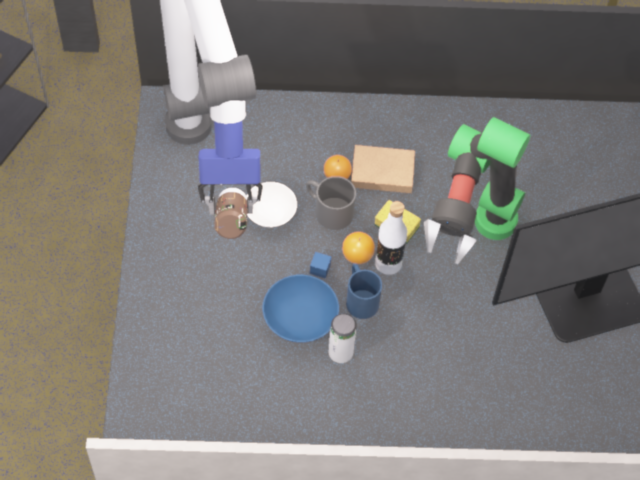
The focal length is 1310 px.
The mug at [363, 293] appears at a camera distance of 2.90 m.
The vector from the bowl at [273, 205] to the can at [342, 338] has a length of 0.44 m.
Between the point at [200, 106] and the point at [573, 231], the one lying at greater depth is the point at [200, 106].
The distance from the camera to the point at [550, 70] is 3.19 m.
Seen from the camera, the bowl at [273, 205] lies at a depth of 3.01 m.
